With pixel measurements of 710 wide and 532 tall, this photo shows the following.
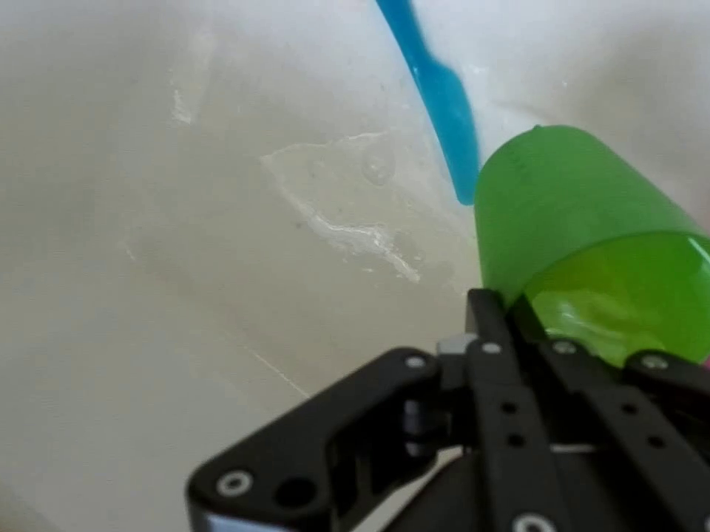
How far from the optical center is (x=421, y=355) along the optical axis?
121 mm

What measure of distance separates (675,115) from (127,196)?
335 mm

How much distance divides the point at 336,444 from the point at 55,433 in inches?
11.18

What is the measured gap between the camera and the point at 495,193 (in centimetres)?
19.3

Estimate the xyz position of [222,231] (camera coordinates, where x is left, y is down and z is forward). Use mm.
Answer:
(87, -23, 369)

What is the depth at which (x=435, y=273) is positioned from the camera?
327mm

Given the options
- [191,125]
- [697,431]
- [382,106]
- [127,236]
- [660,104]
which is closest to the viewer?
[697,431]

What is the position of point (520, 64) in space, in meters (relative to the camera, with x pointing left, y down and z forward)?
(-0.086, -0.104, 0.276)

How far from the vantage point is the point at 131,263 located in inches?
15.38

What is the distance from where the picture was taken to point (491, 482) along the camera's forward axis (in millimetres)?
76

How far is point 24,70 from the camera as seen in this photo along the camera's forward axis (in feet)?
0.92

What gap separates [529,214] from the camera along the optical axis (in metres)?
0.17

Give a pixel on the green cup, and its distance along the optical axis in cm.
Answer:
[564, 195], 16.4 cm

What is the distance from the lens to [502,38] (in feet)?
0.90

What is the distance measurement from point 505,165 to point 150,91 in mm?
247

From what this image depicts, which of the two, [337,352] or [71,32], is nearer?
[71,32]

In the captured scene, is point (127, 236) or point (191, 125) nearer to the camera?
point (191, 125)

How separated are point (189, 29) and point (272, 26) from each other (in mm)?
53
